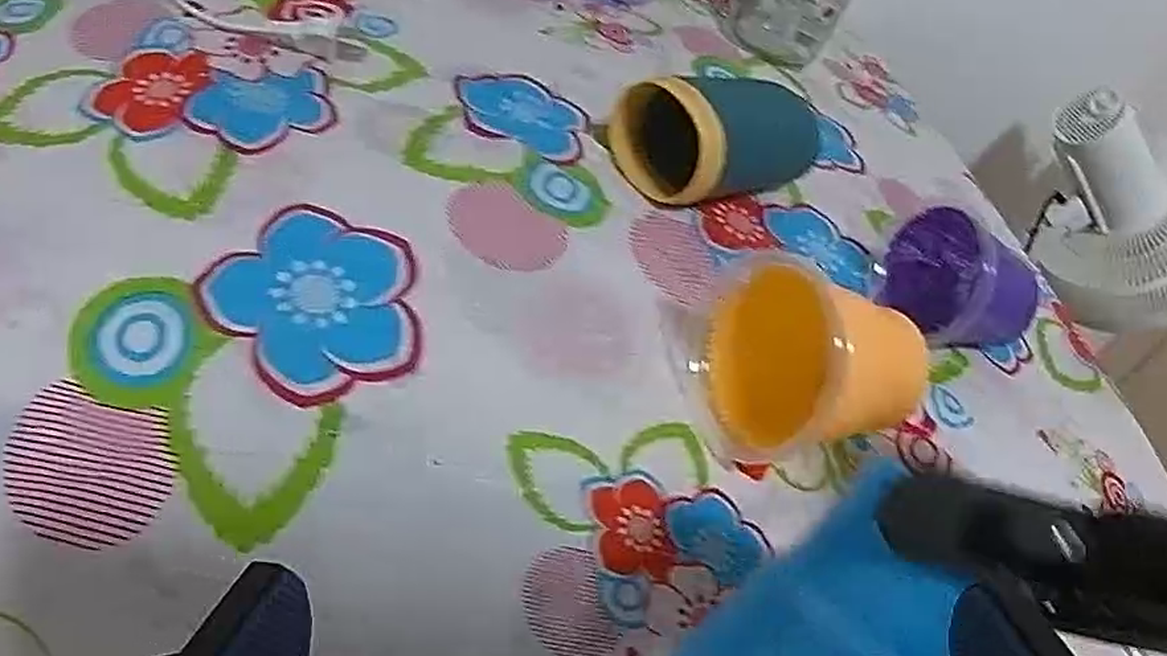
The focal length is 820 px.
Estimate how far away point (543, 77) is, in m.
0.450
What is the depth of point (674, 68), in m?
0.522
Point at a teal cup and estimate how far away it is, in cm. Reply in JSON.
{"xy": [711, 142], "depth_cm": 37.0}
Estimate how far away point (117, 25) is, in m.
0.340
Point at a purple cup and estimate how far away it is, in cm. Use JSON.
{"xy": [962, 274], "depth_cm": 37.9}
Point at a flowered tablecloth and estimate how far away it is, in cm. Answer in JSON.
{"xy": [301, 426], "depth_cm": 24.4}
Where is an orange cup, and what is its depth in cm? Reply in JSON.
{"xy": [810, 373], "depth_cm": 29.3}
